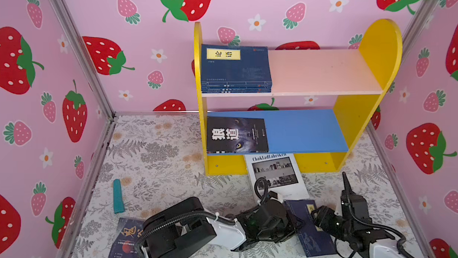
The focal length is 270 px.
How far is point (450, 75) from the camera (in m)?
0.819
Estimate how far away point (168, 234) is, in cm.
50.3
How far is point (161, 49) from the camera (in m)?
1.043
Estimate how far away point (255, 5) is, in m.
0.917
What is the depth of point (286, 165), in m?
1.007
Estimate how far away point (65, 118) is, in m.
0.944
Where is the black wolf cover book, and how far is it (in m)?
(226, 134), 0.954 m
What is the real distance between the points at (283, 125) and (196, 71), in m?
0.453
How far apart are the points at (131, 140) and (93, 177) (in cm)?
20.6
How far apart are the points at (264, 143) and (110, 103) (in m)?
0.740
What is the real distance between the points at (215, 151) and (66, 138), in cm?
53.3
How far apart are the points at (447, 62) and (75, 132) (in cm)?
127.1
